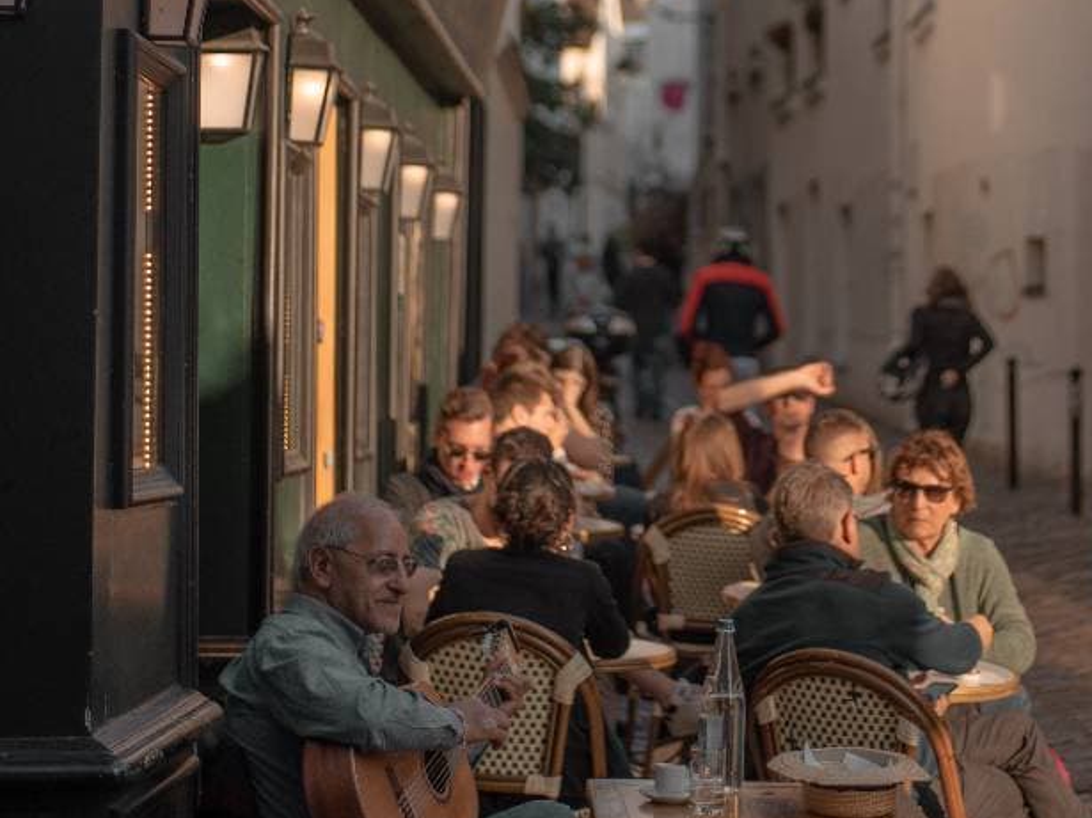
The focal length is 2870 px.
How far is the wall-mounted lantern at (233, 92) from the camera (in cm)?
767.2
